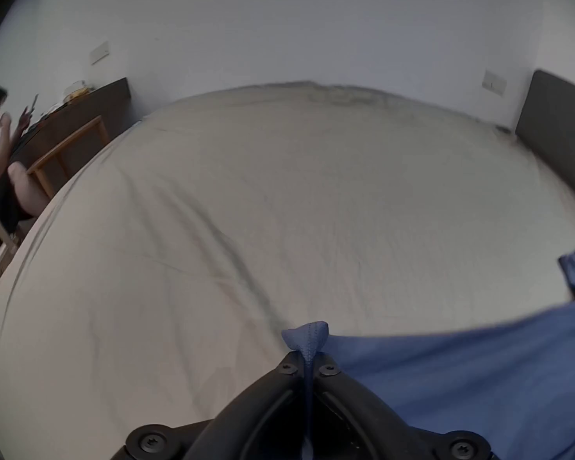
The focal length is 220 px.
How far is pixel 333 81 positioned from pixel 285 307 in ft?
3.567

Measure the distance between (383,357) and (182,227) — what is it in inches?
10.52

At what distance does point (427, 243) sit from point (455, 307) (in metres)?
0.087

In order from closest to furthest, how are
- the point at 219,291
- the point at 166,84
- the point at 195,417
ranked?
the point at 195,417, the point at 219,291, the point at 166,84

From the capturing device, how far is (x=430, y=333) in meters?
0.157

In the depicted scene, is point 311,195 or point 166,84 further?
point 166,84

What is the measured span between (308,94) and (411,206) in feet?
2.318

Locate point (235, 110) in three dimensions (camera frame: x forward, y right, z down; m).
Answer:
(0.653, -0.174, -0.389)

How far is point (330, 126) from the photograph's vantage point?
0.498m

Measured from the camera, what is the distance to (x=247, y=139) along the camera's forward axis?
0.452m

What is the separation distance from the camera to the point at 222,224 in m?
0.268

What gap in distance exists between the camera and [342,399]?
0.193 ft

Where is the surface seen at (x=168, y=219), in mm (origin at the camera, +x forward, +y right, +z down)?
(282, -163, -18)

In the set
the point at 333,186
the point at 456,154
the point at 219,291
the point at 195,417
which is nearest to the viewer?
the point at 195,417

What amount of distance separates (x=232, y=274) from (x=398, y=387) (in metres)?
0.182

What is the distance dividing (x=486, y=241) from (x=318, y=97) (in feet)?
2.416

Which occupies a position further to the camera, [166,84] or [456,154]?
[166,84]

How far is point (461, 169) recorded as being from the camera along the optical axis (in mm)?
377

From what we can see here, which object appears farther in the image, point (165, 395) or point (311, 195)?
point (311, 195)

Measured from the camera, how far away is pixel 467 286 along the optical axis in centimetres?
18.6

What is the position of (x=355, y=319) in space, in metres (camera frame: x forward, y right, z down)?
(0.176, 0.058, 0.077)

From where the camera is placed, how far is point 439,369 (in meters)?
0.131

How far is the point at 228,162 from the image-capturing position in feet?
1.254
